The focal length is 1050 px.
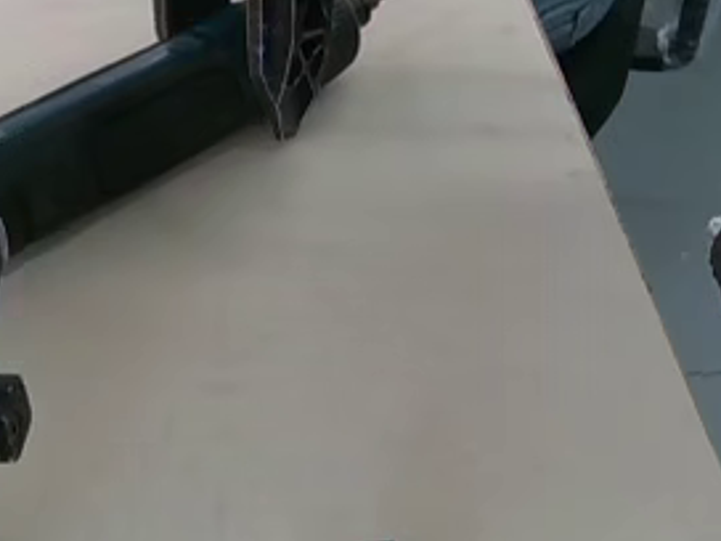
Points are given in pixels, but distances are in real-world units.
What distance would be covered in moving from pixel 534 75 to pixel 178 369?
0.597 ft

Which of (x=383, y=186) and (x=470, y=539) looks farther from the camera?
(x=383, y=186)

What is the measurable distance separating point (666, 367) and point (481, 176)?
0.294 feet

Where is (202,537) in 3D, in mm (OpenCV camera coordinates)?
(-35, 58, 230)

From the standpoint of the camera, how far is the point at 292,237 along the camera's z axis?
305mm

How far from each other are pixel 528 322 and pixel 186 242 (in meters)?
0.100

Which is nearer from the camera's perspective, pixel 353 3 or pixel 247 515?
pixel 247 515

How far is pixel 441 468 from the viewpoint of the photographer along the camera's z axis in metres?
0.244

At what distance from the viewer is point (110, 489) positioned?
9.39 inches

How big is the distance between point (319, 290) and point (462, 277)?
40 mm

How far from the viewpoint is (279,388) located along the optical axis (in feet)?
0.861

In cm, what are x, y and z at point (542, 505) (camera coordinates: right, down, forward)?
(4.0, 5.1, 23.7)

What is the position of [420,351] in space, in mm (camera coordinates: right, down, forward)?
(15, 20, 273)

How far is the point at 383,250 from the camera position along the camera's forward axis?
30.2 cm

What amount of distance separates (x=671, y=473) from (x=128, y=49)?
24.9 centimetres

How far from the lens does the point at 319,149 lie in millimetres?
339

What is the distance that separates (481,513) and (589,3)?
81.2cm

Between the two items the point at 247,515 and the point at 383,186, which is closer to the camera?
the point at 247,515

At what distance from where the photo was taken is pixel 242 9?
1.091 ft

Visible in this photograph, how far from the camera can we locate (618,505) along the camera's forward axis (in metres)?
0.238

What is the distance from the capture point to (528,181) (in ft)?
1.072
